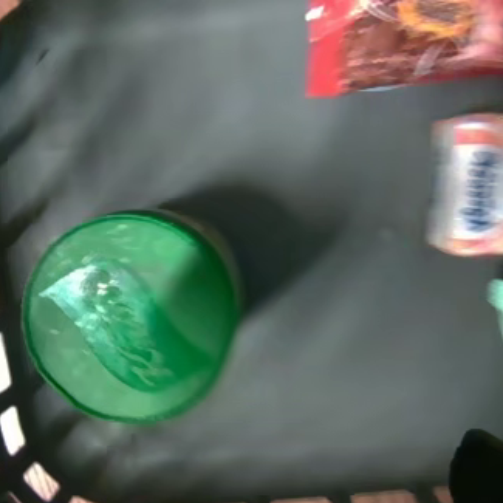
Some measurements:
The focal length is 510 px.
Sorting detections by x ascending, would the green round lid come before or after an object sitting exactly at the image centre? Before.
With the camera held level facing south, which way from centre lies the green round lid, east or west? East.
